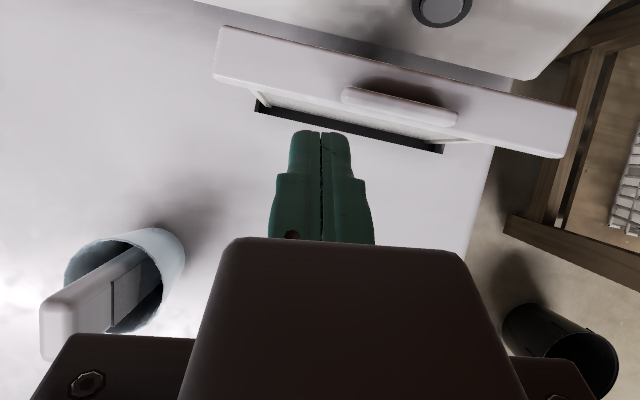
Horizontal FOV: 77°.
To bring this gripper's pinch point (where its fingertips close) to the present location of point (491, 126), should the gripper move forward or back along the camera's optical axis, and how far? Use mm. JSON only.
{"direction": "forward", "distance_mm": 48}

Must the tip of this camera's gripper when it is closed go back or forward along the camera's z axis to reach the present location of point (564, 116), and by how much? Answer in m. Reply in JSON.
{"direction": "forward", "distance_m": 0.049}

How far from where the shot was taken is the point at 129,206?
1.358 feet

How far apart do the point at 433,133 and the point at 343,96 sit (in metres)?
0.182

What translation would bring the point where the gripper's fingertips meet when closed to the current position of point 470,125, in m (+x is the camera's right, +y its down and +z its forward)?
(0.081, -0.019, 0.047)

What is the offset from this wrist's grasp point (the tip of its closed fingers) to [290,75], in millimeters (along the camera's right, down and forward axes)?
(-15, -43, 40)

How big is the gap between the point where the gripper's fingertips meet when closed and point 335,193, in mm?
49

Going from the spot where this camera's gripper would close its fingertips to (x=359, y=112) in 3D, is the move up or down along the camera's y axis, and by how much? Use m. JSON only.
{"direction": "up", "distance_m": 0.026}

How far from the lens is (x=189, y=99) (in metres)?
0.402

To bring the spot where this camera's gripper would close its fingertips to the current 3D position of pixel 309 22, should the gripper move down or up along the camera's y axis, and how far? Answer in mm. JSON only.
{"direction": "up", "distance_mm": 132}

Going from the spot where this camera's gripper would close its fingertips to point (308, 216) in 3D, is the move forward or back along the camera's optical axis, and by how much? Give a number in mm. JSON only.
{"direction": "back", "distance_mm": 57}

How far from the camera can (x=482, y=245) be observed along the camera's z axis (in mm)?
1393

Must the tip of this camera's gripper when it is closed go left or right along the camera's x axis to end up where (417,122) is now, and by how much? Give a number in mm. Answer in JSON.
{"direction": "right", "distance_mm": 52}

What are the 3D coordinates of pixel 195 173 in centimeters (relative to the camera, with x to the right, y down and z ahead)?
(-12.8, -2.7, 41.2)

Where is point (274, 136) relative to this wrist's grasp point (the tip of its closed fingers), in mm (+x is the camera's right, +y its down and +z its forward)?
(-46, -44, 243)

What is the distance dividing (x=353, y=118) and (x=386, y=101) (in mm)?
188

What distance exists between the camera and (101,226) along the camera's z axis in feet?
1.363

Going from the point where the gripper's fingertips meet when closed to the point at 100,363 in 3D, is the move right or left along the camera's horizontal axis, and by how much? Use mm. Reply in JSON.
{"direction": "left", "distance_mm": 31}

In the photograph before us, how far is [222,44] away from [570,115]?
0.188 meters

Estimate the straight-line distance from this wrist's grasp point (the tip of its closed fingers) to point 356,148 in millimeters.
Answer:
253
